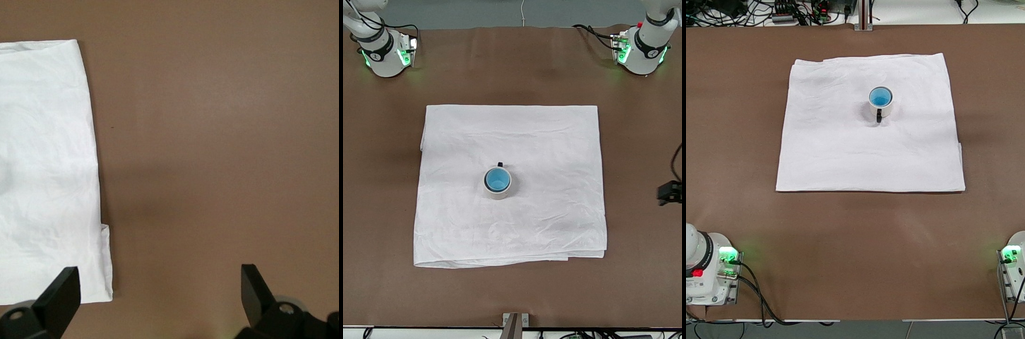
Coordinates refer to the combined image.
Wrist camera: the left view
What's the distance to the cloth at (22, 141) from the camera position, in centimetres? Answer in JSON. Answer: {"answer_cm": 62.4}
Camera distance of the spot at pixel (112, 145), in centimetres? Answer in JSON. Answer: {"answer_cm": 62.2}
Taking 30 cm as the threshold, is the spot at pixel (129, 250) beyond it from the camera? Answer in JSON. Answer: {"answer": true}
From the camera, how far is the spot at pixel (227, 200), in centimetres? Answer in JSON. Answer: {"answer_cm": 62.2}
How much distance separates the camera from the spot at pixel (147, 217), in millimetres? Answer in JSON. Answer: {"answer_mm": 642}
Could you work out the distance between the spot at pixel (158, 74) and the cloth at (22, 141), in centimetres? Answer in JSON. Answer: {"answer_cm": 34.1}
